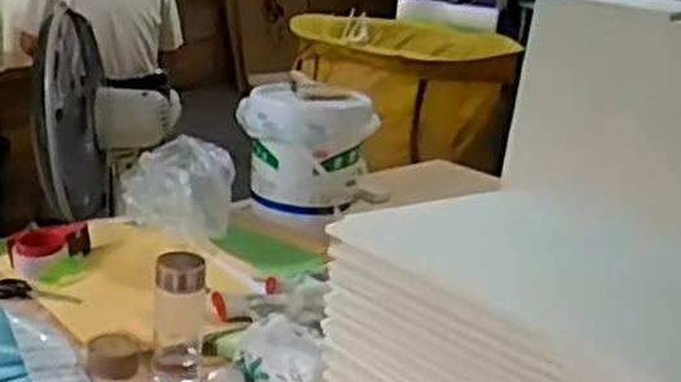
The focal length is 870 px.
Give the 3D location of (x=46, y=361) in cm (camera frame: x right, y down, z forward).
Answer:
(-38.2, 22.2, 108.3)

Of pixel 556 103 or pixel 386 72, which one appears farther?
pixel 386 72

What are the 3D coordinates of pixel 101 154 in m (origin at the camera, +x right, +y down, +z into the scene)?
(-0.478, -0.074, 1.696)

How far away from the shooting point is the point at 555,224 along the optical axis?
1.612 m

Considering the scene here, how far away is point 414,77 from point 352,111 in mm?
1048

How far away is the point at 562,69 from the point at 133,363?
3.162ft

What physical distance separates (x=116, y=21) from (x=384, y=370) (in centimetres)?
214.5

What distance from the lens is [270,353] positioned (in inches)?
44.03

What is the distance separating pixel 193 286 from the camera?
1042mm

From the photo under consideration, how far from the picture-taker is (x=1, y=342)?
1.070m

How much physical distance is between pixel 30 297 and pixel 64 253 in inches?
3.97

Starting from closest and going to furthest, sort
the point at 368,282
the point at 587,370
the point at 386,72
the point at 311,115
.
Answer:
the point at 587,370
the point at 368,282
the point at 311,115
the point at 386,72

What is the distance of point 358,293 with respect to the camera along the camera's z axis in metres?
0.773

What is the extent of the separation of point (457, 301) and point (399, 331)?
0.082m

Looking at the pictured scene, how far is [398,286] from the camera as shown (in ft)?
2.395

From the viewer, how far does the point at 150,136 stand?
1.665 meters

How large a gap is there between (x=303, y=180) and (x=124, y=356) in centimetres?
63.7

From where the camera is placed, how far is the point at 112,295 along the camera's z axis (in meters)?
1.306

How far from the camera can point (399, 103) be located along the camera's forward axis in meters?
2.745

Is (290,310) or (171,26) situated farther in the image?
(171,26)

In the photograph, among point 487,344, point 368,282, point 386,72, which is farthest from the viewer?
point 386,72

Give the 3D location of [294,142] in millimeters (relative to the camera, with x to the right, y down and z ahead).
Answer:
(-88, -89, 1624)

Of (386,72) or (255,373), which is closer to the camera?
(255,373)
